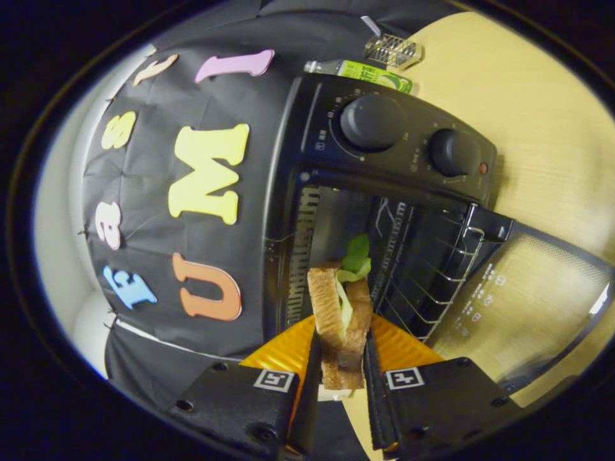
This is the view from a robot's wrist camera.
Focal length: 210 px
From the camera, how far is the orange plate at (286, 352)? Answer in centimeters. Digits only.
8.4
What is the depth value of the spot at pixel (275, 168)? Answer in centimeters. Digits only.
10.3
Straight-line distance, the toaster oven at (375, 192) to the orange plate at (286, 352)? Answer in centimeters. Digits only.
10.9
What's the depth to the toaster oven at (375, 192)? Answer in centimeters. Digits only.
11.3
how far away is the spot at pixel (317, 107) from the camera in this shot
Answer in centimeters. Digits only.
9.2
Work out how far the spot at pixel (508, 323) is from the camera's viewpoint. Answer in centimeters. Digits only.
9.6
